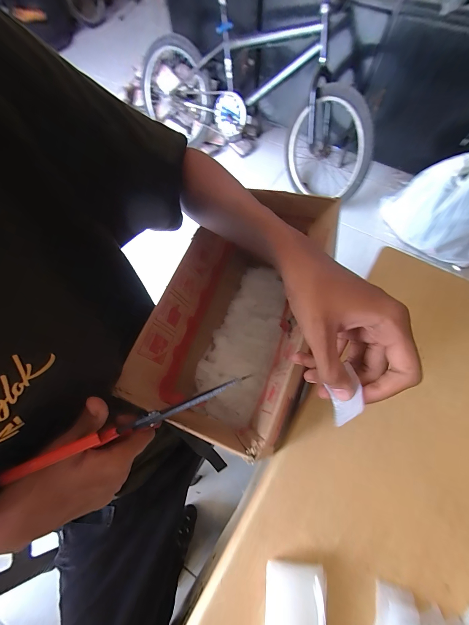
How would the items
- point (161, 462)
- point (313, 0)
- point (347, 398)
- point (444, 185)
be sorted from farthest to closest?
point (313, 0), point (444, 185), point (161, 462), point (347, 398)

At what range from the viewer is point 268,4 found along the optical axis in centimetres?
123.6

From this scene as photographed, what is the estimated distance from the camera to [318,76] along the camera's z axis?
1081mm

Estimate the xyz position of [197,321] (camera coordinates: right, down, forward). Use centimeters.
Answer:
(-5.5, 1.6, 38.1)

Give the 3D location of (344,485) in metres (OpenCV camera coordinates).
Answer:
(0.121, 0.191, 0.267)

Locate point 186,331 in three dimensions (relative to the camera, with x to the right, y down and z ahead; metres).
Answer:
(-0.067, 0.029, 0.359)

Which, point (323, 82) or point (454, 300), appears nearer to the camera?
point (454, 300)

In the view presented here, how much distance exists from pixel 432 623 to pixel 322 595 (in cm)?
10.2

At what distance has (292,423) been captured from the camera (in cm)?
29.1

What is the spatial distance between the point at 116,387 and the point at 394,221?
4.797 ft

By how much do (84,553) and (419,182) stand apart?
1605 mm

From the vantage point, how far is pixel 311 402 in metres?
0.294

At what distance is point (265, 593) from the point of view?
0.730 ft

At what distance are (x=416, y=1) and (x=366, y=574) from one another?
1.620 metres

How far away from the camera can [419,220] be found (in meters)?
1.139

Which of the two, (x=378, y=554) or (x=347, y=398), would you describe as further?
(x=378, y=554)

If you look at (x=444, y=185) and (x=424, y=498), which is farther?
(x=444, y=185)

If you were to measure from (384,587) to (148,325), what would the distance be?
351 mm

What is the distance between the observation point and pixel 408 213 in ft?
3.892

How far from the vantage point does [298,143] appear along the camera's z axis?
4.490ft

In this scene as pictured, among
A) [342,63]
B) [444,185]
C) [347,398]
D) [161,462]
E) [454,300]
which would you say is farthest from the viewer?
[342,63]

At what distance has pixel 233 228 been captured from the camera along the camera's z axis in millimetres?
277

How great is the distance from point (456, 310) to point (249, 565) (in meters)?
0.390
